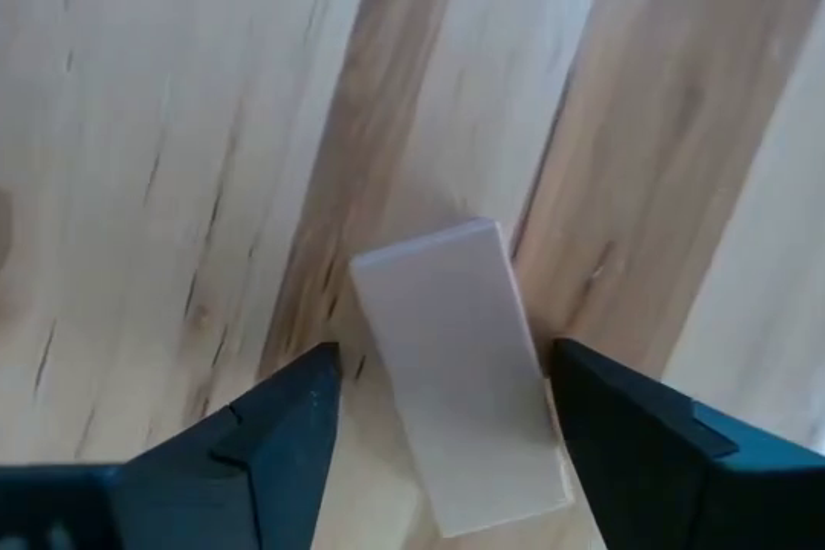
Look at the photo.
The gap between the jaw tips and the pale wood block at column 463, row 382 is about 0.3 in.
